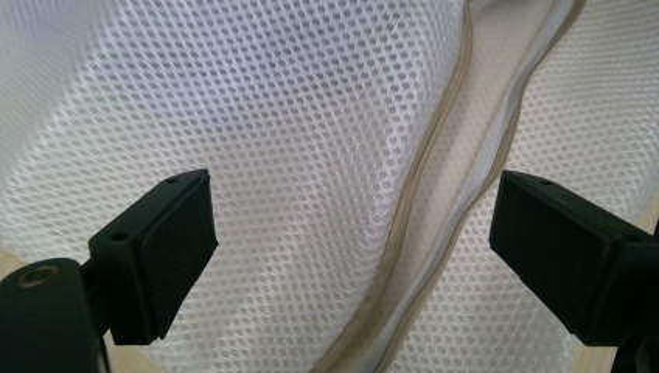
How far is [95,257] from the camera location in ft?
0.21

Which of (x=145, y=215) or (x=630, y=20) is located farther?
(x=630, y=20)

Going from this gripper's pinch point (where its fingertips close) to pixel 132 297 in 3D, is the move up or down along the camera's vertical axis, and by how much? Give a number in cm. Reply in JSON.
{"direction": "down", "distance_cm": 2.0}

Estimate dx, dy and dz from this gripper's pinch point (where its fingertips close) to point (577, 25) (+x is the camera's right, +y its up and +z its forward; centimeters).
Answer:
(12.4, 8.9, 6.9)

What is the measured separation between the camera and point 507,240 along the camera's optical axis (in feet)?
0.31

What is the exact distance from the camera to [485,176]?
159 mm

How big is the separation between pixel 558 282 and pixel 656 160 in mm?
129

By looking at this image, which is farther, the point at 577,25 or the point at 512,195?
the point at 577,25

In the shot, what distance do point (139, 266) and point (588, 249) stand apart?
9.1cm

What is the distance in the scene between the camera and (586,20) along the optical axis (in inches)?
7.12

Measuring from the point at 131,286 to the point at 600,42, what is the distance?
0.774 feet

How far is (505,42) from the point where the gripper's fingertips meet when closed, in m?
0.13

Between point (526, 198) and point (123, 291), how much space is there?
0.10m

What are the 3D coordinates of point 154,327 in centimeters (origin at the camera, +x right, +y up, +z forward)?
(-3.7, -3.0, 7.1)

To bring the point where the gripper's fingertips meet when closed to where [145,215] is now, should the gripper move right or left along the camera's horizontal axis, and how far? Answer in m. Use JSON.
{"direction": "left", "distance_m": 0.050}

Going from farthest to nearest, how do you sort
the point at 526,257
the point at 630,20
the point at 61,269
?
1. the point at 630,20
2. the point at 526,257
3. the point at 61,269

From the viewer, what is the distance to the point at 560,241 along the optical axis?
0.251ft

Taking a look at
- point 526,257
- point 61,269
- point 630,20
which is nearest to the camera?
point 61,269

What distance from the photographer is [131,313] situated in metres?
0.07

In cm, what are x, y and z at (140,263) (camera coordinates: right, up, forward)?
(-3.7, -1.5, 6.7)

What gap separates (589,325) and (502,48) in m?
0.15

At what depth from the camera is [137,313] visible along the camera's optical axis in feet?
0.22

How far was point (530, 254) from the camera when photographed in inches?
3.37

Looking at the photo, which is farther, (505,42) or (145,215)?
(505,42)

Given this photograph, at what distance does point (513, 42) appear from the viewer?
179 millimetres

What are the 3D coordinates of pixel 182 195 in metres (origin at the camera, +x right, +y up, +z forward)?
(-0.036, -0.002, 0.083)

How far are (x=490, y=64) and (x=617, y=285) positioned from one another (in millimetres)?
141
